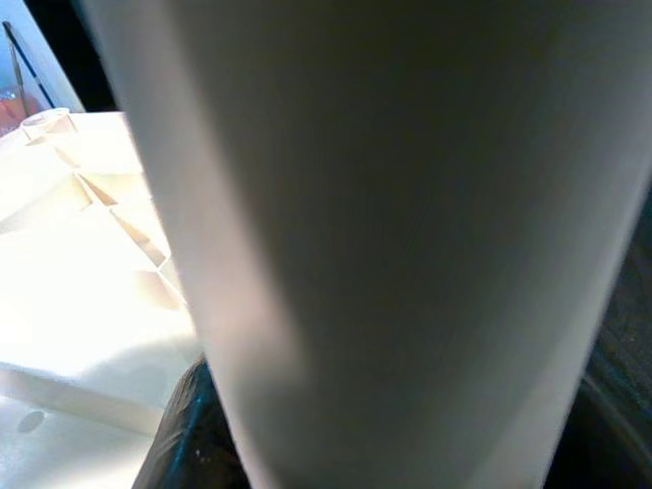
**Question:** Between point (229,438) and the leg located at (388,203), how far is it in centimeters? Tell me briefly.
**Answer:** My estimate is 4.6 cm.

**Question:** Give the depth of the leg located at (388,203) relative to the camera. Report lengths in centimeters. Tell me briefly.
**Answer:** About 4.5 cm.

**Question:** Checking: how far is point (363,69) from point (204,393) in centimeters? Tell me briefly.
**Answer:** Somewhere around 5.4 cm.

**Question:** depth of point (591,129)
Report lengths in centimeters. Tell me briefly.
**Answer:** It's roughly 4.9 cm from the lens.

